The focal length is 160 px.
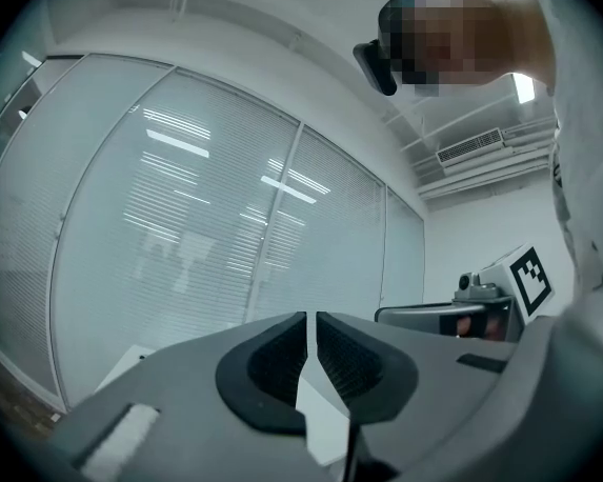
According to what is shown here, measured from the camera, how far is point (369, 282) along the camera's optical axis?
4.143 ft

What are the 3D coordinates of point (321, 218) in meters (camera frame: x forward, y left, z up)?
(1.110, -0.141, 0.161)

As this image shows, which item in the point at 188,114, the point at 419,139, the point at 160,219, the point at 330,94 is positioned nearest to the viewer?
the point at 160,219

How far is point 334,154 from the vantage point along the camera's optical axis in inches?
50.16

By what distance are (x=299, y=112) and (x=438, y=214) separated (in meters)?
2.44

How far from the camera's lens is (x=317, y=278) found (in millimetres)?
1022

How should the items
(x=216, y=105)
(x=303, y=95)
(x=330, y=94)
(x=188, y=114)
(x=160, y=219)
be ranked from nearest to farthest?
(x=160, y=219)
(x=188, y=114)
(x=216, y=105)
(x=303, y=95)
(x=330, y=94)

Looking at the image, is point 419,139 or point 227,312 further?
point 419,139

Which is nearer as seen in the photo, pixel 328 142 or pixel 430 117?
pixel 328 142

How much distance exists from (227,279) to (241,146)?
798 millimetres

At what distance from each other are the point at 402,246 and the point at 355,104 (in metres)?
1.86

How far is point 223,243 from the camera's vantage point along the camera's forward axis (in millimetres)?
783

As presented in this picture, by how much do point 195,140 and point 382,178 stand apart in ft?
5.69

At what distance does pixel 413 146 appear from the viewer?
1.97 metres

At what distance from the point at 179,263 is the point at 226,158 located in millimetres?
638

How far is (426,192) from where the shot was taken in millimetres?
1966

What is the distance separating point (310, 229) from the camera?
3.456 ft

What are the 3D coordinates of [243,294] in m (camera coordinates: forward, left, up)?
(0.801, 0.308, -0.283)

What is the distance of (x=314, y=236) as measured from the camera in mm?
1056

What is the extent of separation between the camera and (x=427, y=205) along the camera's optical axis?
2.15 metres

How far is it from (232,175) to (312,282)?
0.81 m

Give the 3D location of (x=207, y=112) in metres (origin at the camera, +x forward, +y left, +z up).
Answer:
(0.777, 0.622, 0.835)
